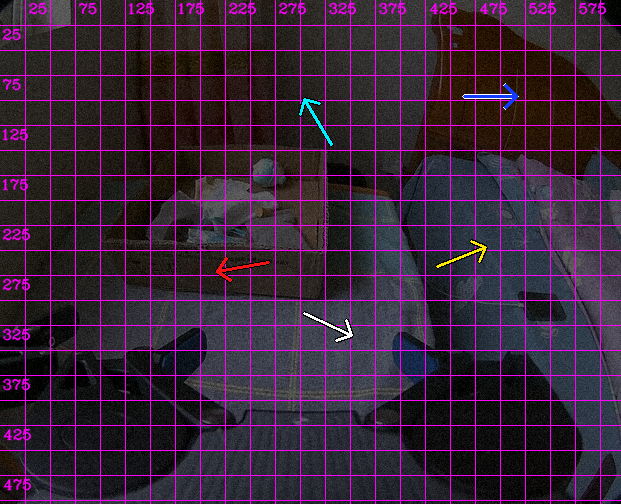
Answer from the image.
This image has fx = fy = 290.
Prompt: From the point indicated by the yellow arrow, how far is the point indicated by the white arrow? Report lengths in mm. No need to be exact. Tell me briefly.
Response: 537 millimeters or so.

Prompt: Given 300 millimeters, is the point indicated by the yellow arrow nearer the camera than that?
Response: No

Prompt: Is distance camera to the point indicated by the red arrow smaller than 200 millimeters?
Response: No

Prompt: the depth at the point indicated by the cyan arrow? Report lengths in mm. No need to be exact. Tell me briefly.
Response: Around 1001 millimeters.

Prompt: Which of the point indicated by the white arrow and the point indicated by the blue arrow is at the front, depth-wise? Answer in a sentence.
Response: The point indicated by the white arrow is in front.

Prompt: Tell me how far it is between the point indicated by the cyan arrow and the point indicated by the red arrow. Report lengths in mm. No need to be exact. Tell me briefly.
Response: 968 millimeters or so.

